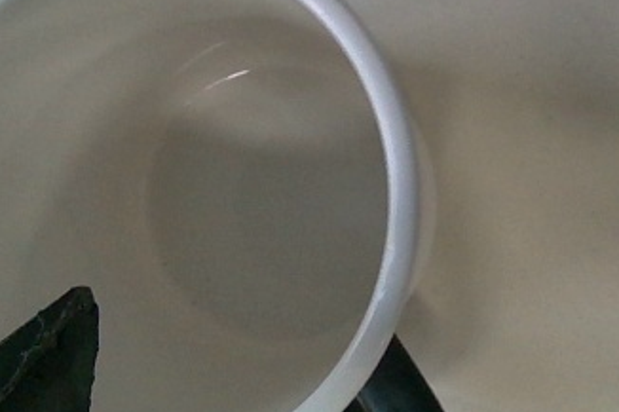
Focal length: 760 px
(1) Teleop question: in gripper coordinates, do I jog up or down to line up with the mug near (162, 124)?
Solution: down
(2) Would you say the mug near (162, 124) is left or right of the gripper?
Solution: left
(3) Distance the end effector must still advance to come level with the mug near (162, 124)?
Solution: 114 mm
